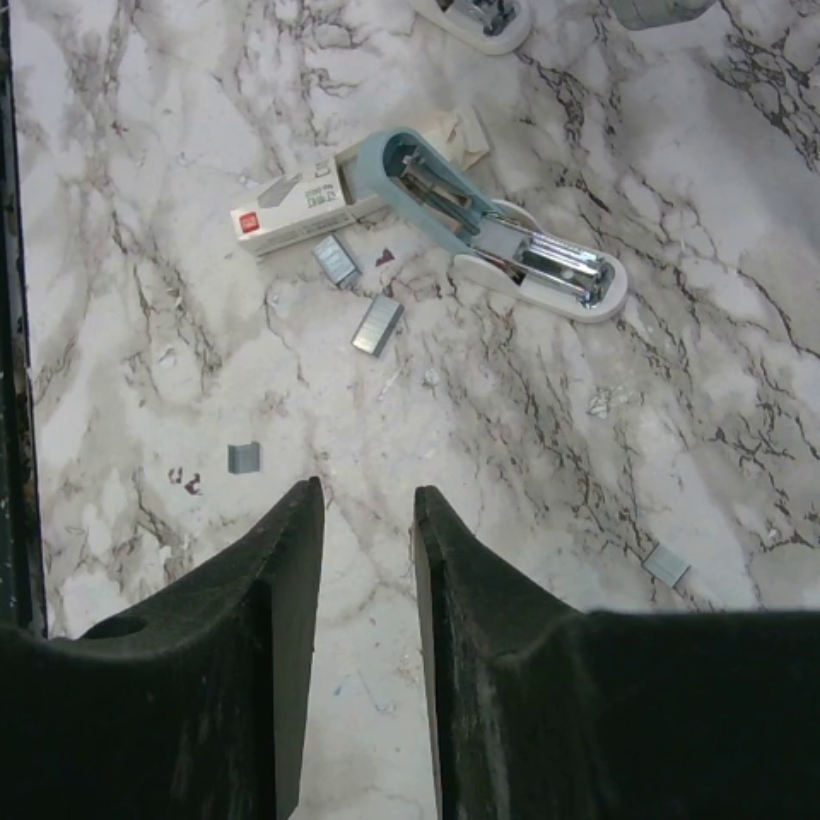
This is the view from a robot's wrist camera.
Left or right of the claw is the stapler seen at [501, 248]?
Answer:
right
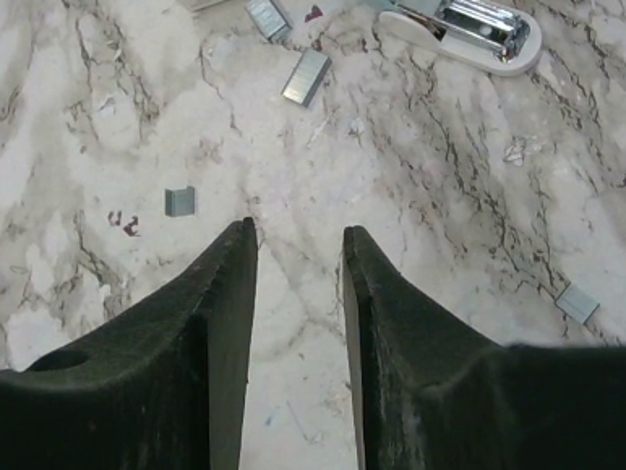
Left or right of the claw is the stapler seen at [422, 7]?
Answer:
right
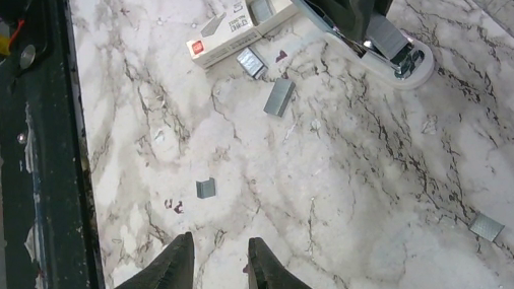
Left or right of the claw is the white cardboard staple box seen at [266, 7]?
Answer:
right
